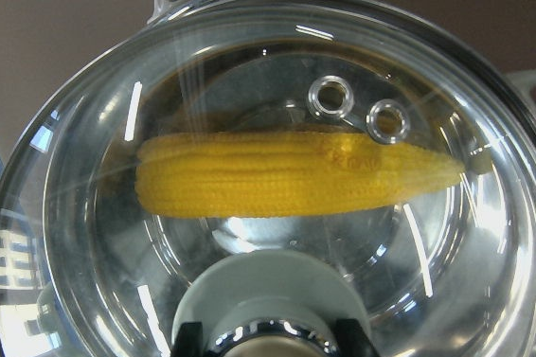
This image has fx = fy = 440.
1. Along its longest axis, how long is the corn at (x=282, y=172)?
0.167m
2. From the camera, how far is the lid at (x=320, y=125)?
0.230m
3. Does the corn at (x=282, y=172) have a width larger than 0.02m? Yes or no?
Yes
